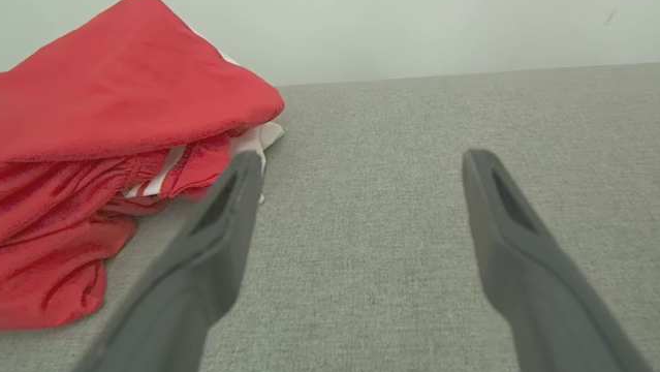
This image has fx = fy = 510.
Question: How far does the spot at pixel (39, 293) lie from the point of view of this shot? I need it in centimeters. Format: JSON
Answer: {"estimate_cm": 25.5}

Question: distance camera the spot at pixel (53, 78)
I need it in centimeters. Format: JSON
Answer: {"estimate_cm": 30.4}

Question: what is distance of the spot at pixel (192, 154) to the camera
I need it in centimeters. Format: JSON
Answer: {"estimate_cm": 30.1}

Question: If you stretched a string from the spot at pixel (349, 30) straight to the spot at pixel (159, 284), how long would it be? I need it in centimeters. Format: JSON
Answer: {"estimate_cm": 58.6}

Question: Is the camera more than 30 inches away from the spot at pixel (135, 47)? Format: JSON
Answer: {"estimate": false}

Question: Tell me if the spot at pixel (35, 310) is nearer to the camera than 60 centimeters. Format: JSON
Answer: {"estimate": true}

